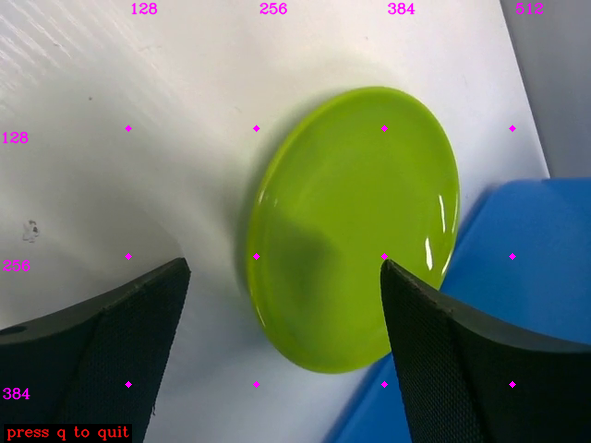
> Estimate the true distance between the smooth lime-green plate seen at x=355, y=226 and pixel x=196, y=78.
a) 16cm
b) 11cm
b
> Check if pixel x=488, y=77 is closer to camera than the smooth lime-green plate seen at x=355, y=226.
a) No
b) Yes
a
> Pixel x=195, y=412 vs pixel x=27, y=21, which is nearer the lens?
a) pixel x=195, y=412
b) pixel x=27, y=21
b
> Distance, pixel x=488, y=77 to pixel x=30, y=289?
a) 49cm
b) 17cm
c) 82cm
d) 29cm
d
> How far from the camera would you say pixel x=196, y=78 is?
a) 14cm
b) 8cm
a
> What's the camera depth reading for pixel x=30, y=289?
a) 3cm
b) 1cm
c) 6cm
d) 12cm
d
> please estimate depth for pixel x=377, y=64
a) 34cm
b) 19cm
b
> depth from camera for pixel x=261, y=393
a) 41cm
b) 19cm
b
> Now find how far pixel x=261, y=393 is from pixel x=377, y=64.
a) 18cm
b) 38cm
a
